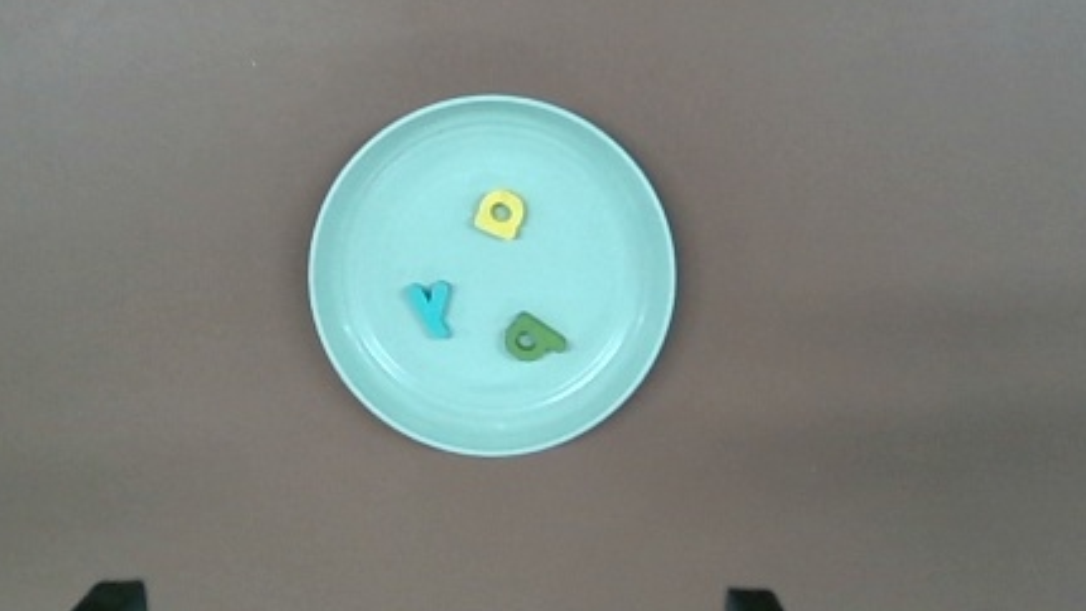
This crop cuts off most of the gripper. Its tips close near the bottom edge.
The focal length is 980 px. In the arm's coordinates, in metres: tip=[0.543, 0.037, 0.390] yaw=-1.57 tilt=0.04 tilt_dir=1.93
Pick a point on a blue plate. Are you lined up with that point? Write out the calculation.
Blue plate: at (471, 377)
Going straight down, the gripper lands at: (511, 269)
Offset right in the picture ≈ -0.024 m
Offset up in the picture ≈ -0.062 m
Picture right, in the arm's axes = (cos(yaw), sin(yaw)) = (cos(-1.57), sin(-1.57)) = (0.001, -1.000)
Picture up, in the arm's axes = (-sin(yaw), cos(yaw)) = (1.000, 0.001)
Move = offset right × picture right + offset up × picture up = -0.024 × (0.001, -1.000) + (-0.062) × (1.000, 0.001) = (-0.062, 0.024) m
Goal = tip + move = (0.543, 0.037) + (-0.062, 0.024) = (0.481, 0.061) m
Distance to move = √((-0.062)² + 0.024²) = 0.066 m
Lined up (within 0.02 m)? 0.066 ≥ 0.02, so no
